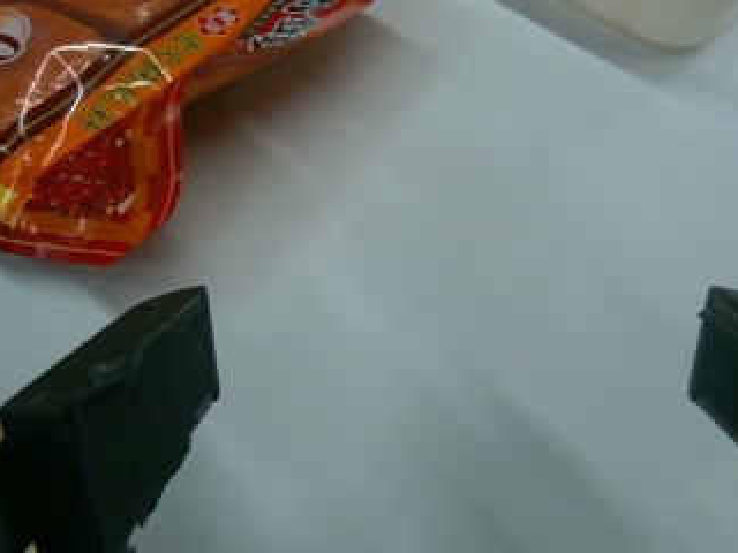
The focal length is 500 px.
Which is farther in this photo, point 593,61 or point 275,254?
point 593,61

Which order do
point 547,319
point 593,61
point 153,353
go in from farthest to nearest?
point 593,61 > point 547,319 > point 153,353

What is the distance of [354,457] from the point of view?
136mm

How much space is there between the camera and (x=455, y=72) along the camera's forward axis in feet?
0.702

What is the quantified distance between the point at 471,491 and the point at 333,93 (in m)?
0.160

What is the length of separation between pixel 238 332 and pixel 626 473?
4.64 inches

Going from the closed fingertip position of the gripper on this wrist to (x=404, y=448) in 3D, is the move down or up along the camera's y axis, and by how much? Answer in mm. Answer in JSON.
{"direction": "down", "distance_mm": 41}

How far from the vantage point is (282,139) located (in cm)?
19.7

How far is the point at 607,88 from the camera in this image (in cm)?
20.5

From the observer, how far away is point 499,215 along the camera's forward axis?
174 mm

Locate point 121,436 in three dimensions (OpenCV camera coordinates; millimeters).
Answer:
(-31, 20, 66)

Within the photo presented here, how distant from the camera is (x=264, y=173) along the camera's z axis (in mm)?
189

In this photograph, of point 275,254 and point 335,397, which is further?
point 275,254

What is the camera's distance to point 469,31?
22.9 cm

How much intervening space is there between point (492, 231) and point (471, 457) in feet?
0.249

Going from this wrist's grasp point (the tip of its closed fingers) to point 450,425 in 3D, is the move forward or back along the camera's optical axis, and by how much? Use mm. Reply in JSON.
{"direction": "forward", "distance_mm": 28}

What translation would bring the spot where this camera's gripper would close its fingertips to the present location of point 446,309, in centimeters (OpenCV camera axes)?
(0.7, 0.4, 4.6)

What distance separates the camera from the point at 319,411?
14.3 cm

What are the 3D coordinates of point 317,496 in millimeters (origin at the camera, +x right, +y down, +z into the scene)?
(-13, 57, 132)

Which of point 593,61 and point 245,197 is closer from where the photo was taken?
point 245,197

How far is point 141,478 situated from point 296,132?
0.153m

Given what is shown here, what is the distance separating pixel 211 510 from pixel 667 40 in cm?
24.4

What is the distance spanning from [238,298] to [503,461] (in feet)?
0.307

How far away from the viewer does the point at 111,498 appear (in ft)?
0.210

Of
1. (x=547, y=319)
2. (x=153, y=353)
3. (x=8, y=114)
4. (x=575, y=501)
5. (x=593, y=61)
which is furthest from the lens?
(x=593, y=61)

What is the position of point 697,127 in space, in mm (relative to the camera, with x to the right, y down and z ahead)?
(133, -60, 192)

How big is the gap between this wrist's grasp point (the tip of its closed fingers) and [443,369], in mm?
42
